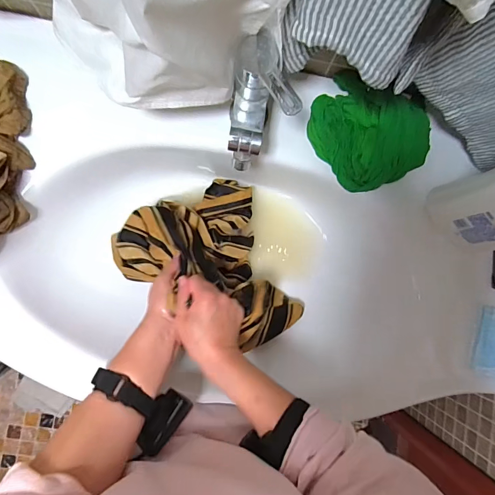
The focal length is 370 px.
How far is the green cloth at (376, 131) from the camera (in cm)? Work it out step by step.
Edges: (306, 131), (430, 131)
Actual span ≈ 16.8 cm
Apparent span = 430 - 306 = 124 px
Depth = focal length · actual span / apparent span = 370 · 16.8 / 124 = 50.1 cm
